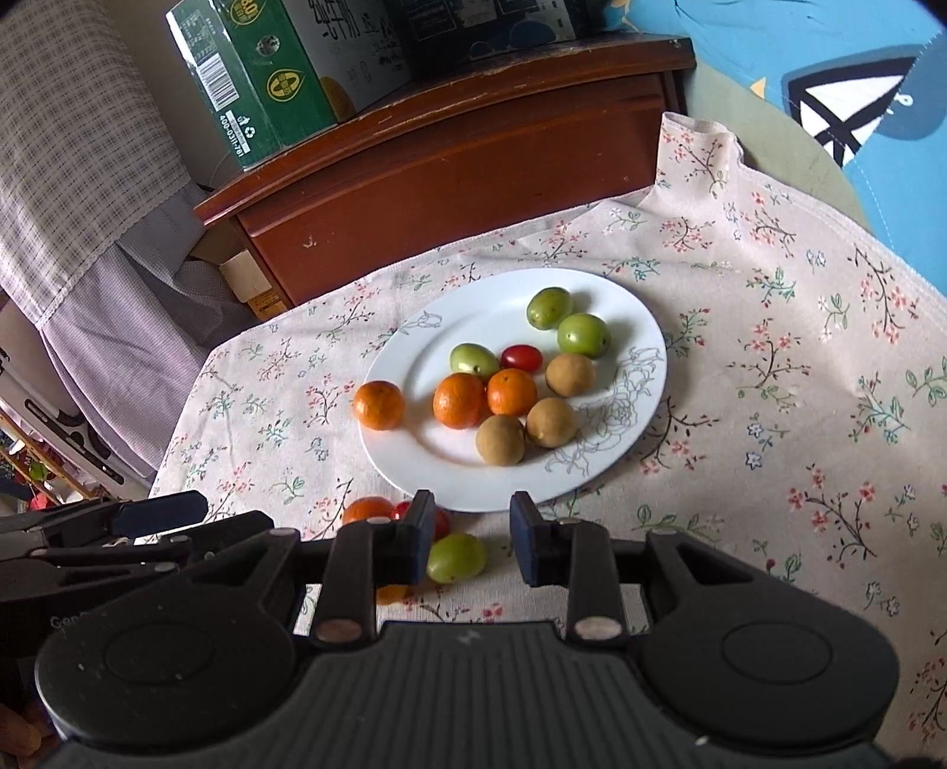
Hey, quick one: is the white plate at (422, 455) or the brown fruit at (570, 375) the smaller object in real life? Format: JSON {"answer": "brown fruit"}
To be placed on the white plate at (422, 455), does the green fruit at (550, 305) have to go down or up in the frame? Format: JSON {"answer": "down"}
In the frame, is the white plate at (422, 455) to the right or to the left of the brown fruit at (570, 375)? Format: JSON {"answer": "left"}
